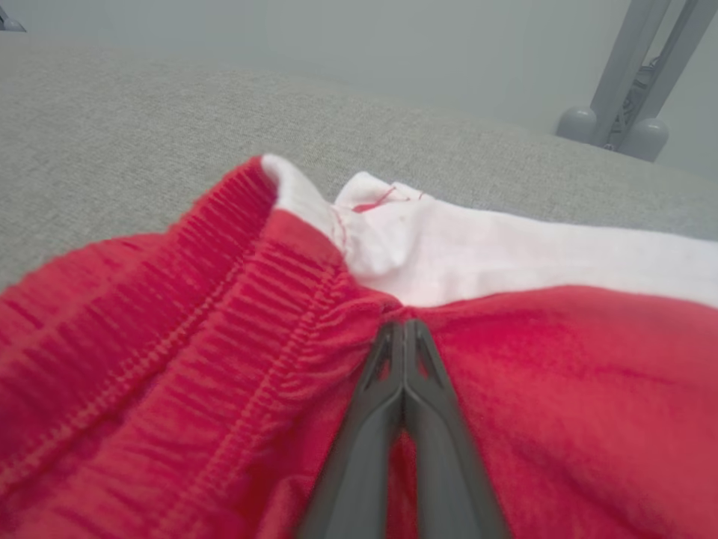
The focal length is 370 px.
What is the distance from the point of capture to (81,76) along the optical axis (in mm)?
242

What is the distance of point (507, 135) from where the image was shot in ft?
0.594

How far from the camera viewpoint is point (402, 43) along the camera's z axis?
41.4 centimetres

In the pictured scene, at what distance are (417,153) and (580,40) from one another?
291 millimetres

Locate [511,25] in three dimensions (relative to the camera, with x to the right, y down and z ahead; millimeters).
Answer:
(152, -243, 349)

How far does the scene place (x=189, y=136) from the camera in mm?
189

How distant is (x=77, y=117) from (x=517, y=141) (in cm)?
23.0

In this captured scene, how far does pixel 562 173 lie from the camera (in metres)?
0.161

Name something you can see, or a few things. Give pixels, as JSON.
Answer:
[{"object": "garment", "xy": [592, 389]}]

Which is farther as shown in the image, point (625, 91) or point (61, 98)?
point (625, 91)

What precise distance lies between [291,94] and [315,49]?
30.4 cm

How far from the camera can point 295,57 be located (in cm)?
49.1

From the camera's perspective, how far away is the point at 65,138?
0.624 feet

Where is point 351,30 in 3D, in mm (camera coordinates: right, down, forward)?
(-9, -280, 430)

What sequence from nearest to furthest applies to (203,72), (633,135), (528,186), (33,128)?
(528,186)
(33,128)
(203,72)
(633,135)

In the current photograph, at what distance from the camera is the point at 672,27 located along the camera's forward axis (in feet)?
0.952

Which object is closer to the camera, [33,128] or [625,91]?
[33,128]
